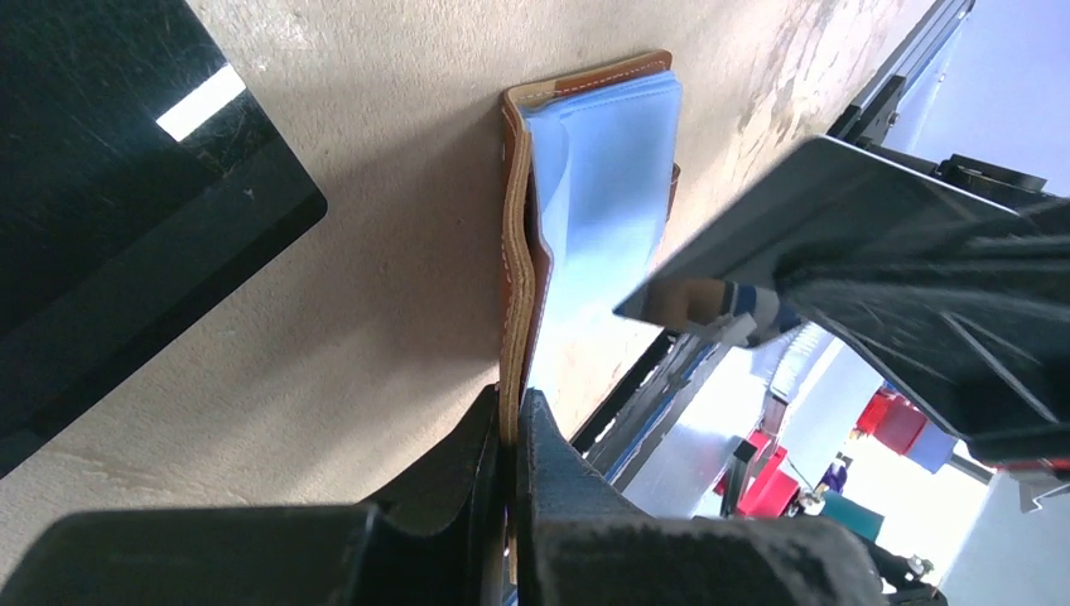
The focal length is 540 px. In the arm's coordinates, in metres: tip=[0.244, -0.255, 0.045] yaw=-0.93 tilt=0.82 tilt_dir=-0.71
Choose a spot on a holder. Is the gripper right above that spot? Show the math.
Holder: at (599, 177)
Where the gripper would land: (427, 331)
Offset right in the picture ≈ 0.056 m
Offset up in the picture ≈ 0.040 m
Picture right, in the arm's axes = (cos(yaw), sin(yaw)) = (cos(-0.93), sin(-0.93)) = (0.598, -0.802)
Picture up, in the arm's axes = (-sin(yaw), cos(yaw)) = (0.802, 0.598)
Move = offset right × picture right + offset up × picture up = 0.056 × (0.598, -0.802) + 0.040 × (0.802, 0.598) = (0.066, -0.021) m
Target = tip + move = (0.244, -0.255) + (0.066, -0.021) = (0.310, -0.276) m
Length of the move = √(0.066² + (-0.021)²) = 0.069 m
Lined up (within 0.02 m)? 0.069 ≥ 0.02, so no
